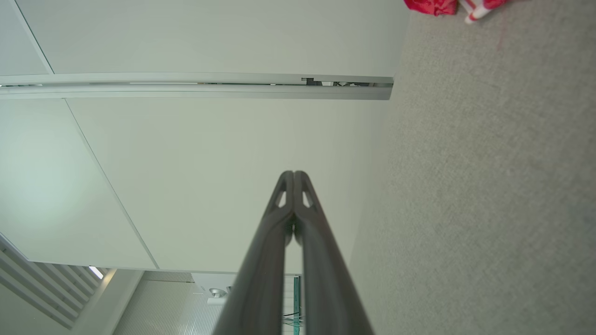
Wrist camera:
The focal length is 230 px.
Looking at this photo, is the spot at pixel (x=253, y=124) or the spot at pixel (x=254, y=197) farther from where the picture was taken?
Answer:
spot at pixel (x=254, y=197)
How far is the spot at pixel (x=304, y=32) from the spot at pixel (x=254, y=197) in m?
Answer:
0.594
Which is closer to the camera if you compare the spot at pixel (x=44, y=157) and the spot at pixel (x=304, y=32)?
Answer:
spot at pixel (x=304, y=32)
